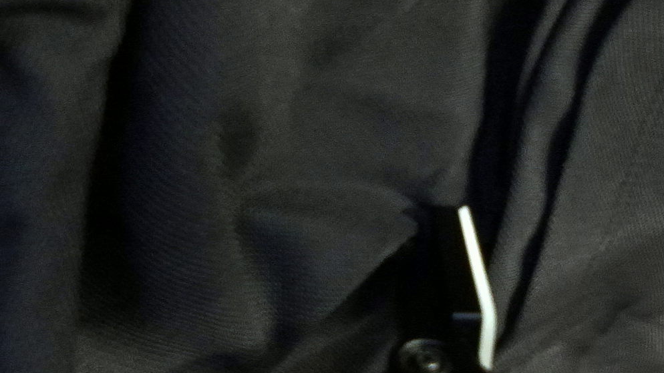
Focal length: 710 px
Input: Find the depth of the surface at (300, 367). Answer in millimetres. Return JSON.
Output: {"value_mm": 149}
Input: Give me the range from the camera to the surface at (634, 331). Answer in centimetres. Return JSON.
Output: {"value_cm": 18.9}
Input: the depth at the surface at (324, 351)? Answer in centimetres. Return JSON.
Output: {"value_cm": 14.9}
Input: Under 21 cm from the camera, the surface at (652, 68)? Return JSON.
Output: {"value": true}
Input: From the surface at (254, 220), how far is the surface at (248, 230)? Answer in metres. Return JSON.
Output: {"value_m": 0.002}
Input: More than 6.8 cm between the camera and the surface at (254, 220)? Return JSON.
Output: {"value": true}
